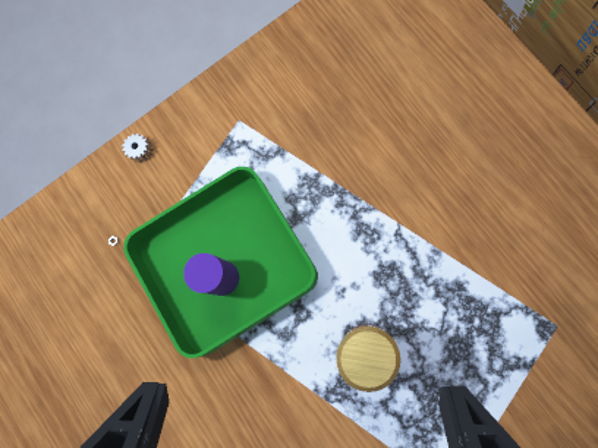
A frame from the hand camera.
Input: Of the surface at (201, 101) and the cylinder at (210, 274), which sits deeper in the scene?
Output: surface at (201, 101)
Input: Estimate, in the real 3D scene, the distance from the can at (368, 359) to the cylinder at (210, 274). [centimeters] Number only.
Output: 18.0
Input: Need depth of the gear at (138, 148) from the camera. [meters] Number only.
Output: 0.617
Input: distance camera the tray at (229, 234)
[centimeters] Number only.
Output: 60.3
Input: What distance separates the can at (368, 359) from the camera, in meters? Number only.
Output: 0.435
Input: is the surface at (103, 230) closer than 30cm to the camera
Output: nope
